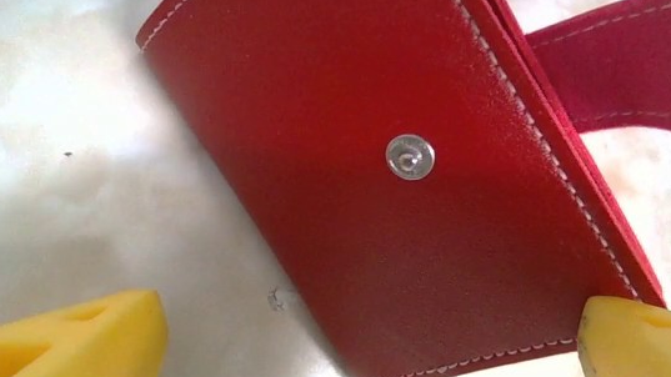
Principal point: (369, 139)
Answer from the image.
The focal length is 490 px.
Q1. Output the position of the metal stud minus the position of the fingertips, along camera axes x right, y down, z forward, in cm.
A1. 0.7, -3.1, -0.2

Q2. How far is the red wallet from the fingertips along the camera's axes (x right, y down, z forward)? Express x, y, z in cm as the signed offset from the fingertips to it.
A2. -0.6, -5.0, -0.5

